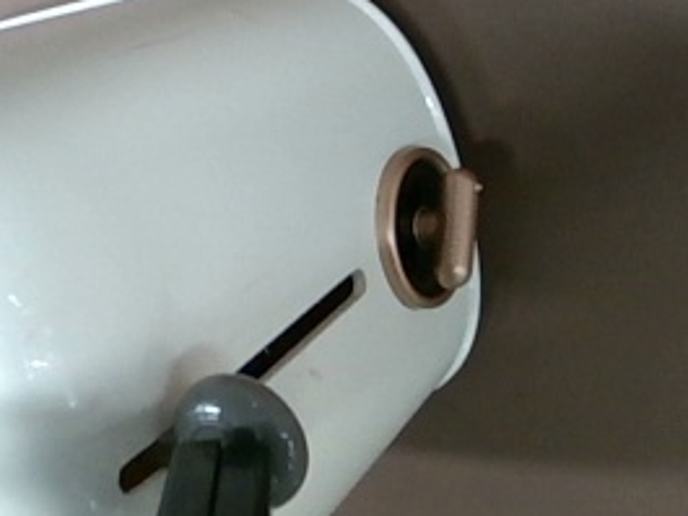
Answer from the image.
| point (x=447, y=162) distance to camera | 25.6 centimetres |
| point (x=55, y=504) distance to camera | 16.4 centimetres |
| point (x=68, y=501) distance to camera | 16.5 centimetres |
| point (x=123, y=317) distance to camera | 16.9 centimetres |
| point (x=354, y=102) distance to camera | 23.3 centimetres |
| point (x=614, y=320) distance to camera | 27.8 centimetres |
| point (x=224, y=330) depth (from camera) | 18.5 centimetres |
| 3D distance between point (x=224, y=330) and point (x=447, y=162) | 9.4 centimetres |
